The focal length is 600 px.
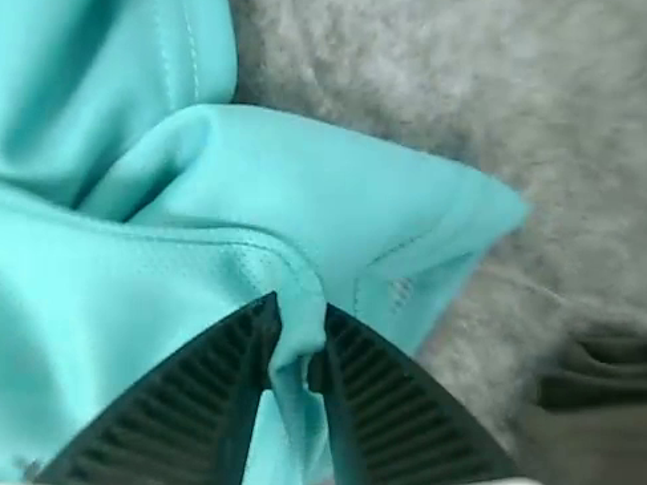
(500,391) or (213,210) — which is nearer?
(213,210)

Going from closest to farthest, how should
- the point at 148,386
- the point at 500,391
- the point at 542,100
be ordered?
the point at 148,386 → the point at 542,100 → the point at 500,391

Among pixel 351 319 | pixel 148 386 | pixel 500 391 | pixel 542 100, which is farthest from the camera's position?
pixel 500 391

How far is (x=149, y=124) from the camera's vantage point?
5.21 inches

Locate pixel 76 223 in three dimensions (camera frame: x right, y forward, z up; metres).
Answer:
(-0.053, 0.129, 0.004)

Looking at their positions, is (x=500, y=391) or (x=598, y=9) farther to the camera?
(x=500, y=391)

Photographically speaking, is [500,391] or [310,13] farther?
[500,391]

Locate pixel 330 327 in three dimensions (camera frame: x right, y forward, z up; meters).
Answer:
(0.001, 0.124, -0.017)

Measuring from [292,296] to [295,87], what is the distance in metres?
0.05

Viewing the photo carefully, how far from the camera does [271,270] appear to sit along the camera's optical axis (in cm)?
13.5

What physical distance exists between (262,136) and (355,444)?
2.55 inches

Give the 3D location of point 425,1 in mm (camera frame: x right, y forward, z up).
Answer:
(24, 140, 57)

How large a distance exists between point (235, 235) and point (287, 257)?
12mm

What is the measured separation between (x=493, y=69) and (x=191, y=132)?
0.246ft

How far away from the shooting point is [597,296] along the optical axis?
169mm

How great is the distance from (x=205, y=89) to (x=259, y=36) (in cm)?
2.1

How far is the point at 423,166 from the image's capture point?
12.7 centimetres

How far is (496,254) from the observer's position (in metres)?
0.16

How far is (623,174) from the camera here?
0.515 feet

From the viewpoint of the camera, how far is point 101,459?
8.5 cm

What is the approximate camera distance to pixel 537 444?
16.5 centimetres

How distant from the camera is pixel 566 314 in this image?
0.561 feet

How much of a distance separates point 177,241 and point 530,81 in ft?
0.31
